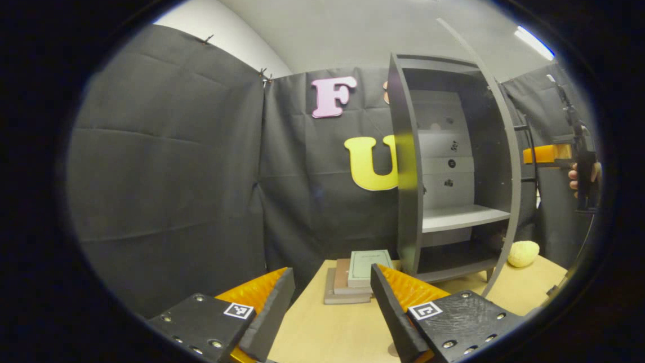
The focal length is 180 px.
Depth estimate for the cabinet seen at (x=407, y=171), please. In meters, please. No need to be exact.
0.56 m
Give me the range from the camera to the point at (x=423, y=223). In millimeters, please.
493 mm
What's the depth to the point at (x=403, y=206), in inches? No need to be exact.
26 in
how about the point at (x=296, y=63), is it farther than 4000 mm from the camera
nope
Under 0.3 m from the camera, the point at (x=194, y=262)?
nope
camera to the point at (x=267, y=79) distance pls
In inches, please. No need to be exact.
44 in
